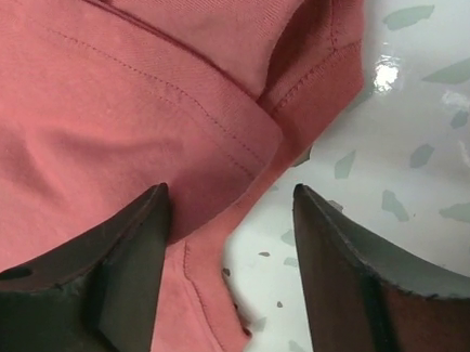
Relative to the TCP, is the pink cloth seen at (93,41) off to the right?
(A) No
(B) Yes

A

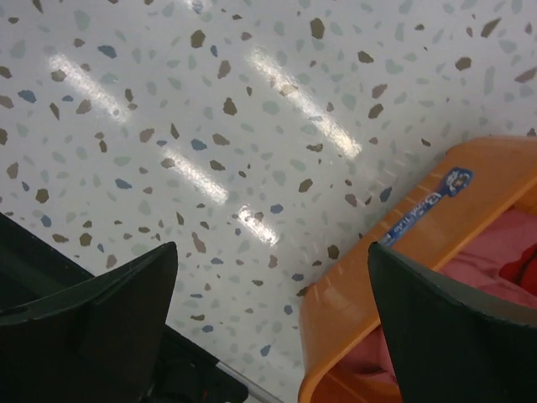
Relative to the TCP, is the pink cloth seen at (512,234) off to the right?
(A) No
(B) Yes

B

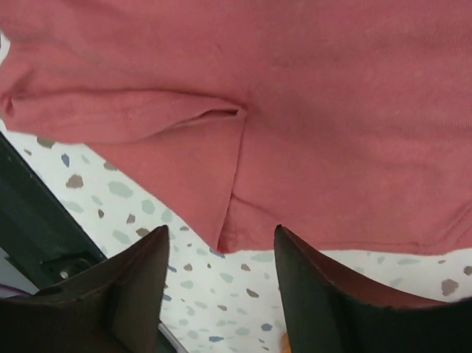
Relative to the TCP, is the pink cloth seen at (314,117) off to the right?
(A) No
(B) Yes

B

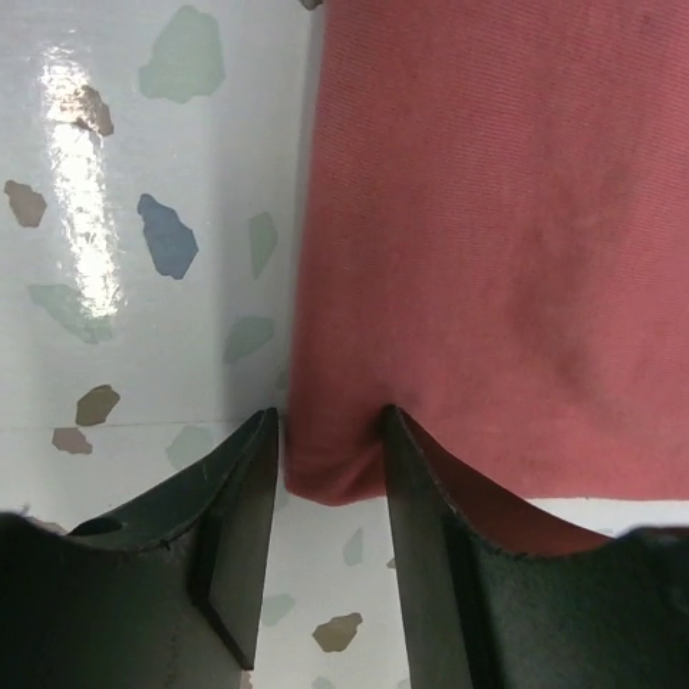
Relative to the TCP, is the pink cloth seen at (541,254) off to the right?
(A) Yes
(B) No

A

